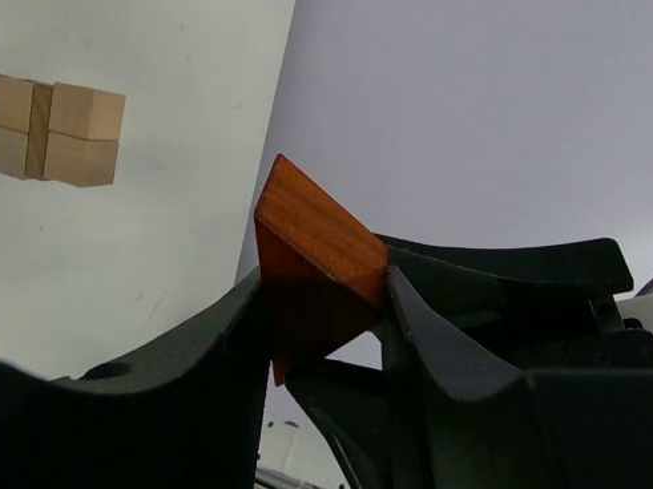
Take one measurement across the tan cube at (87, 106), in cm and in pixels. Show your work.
True size ≈ 3.1 cm
Opposite edges: (82, 139), (90, 87)
Size in the image = √((90 − 82)² + (139 − 87)²) = 53 px
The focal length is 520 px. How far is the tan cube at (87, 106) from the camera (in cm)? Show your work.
Depth = focal length × true size / size in the image = 520 × 3.1 / 53 = 30.4 cm
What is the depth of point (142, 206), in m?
0.56
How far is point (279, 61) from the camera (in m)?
0.81
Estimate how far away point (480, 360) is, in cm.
7.7
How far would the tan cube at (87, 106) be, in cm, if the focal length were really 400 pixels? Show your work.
Depth = focal length × true size / size in the image = 400 × 3.1 / 53 = 23.4 cm
